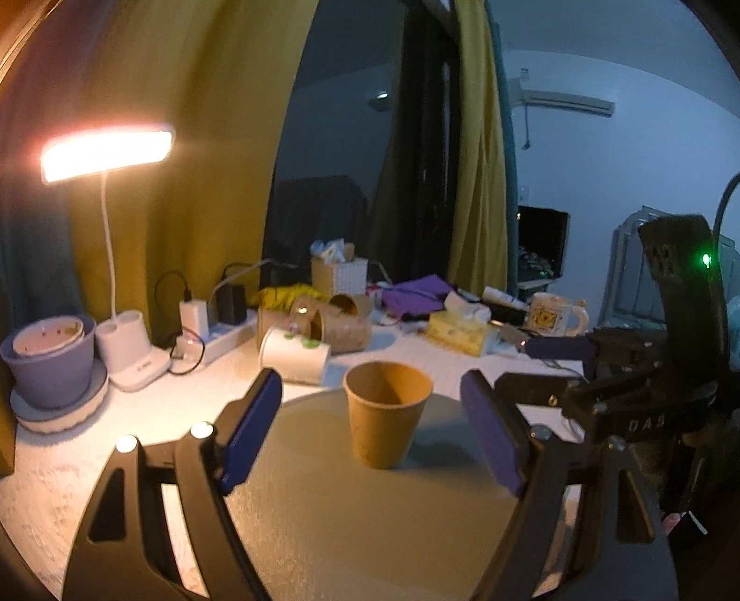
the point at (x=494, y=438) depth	0.08 m
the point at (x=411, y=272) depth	1.26 m
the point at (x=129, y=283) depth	0.31 m
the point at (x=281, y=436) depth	0.26 m
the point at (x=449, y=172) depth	1.14 m
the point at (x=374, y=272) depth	1.18 m
